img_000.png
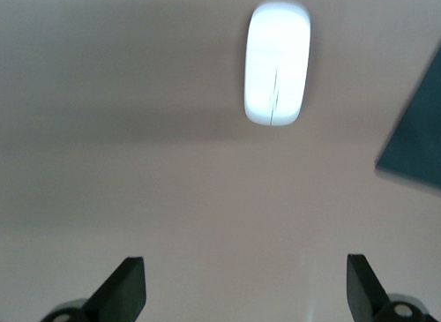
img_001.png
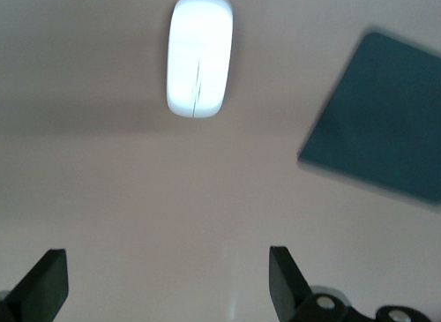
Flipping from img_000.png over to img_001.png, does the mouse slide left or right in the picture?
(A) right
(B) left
(B) left
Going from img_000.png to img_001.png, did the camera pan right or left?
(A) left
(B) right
(B) right
